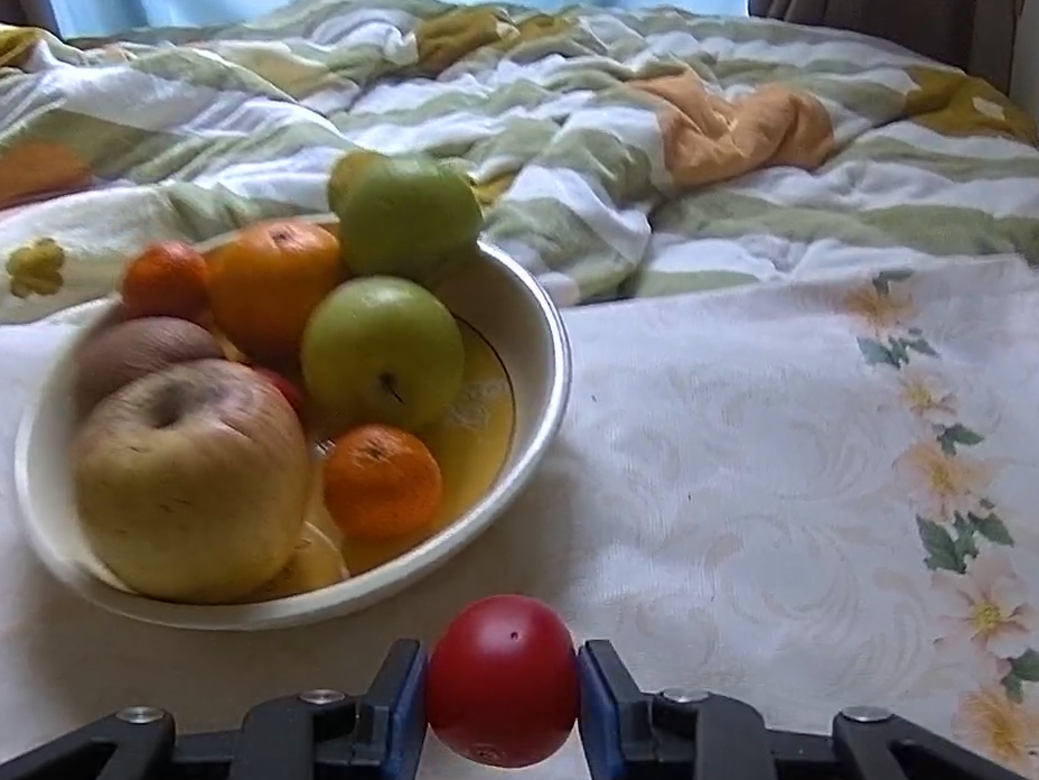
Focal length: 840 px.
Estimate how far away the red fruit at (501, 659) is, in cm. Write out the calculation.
Real size ≈ 2.7 cm
Edges: (501, 596), (501, 767)
Apparent size = 767 - 596 = 171 px
Distance from the camera = focal length * real size / apparent size = 840 * 2.7 / 171 = 13.3 cm
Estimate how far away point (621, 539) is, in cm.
26.0
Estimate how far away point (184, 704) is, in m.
0.227
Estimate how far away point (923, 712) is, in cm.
21.0
